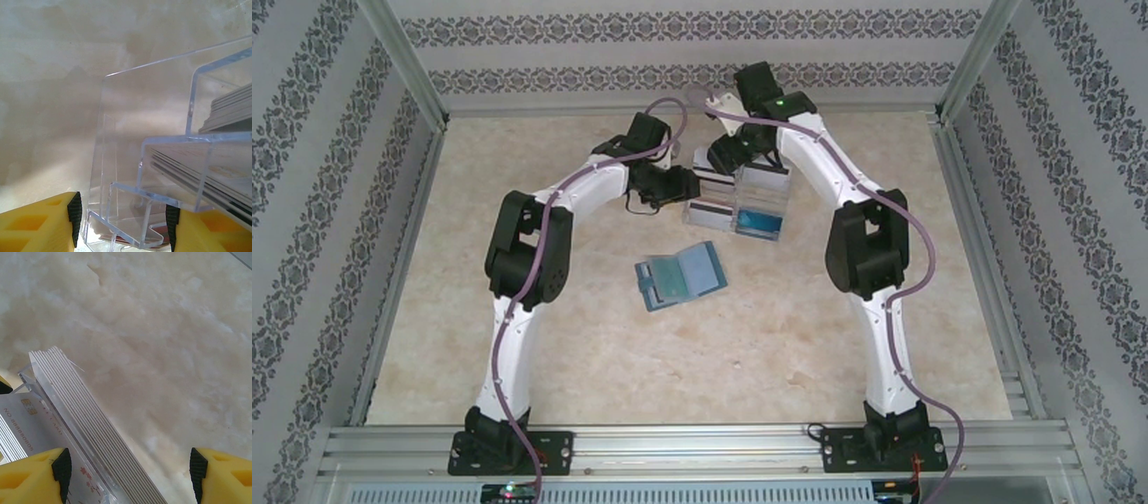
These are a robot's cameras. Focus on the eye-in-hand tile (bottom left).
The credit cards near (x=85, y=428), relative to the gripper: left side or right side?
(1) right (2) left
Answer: (2)
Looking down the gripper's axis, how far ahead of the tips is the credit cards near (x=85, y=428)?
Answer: 0.005 metres
